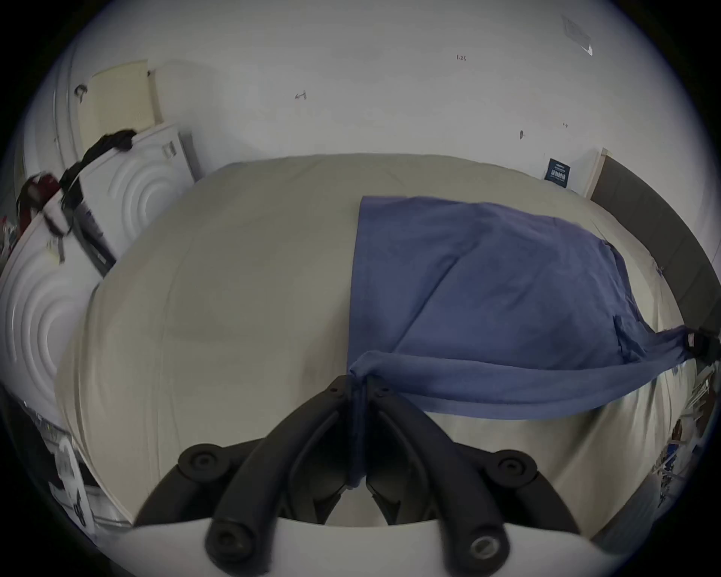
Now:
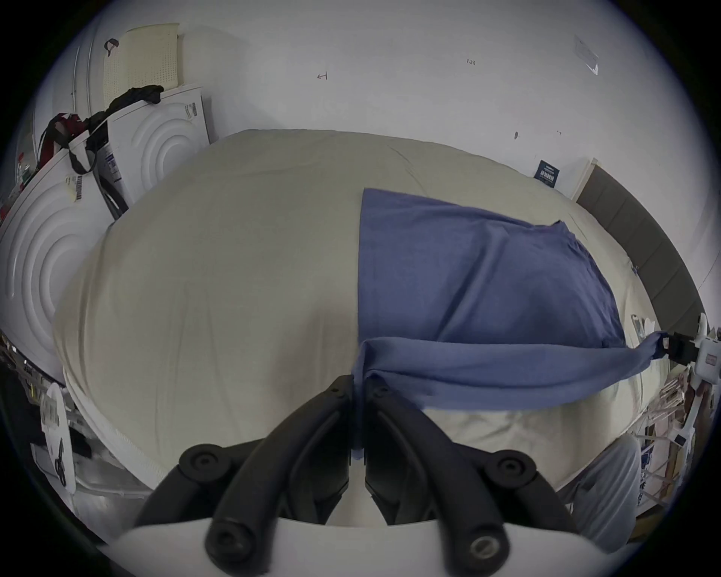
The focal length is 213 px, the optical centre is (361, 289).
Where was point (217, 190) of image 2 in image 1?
[184, 252]
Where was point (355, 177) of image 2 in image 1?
[337, 221]
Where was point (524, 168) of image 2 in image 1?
[534, 170]
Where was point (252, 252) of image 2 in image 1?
[209, 354]
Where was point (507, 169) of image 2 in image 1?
[517, 175]
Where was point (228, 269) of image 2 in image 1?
[186, 377]
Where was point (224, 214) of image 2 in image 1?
[186, 291]
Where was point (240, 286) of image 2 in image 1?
[199, 402]
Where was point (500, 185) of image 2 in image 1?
[515, 199]
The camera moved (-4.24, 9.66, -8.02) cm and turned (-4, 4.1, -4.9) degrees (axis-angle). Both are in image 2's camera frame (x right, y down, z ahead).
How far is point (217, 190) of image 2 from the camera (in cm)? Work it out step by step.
Match in image 1: (184, 252)
Lens distortion: too large to triangulate
Estimated depth ≈ 36.9 cm
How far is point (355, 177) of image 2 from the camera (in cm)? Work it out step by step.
Match in image 1: (337, 221)
Lens distortion: too large to triangulate
Estimated depth ≈ 41.9 cm
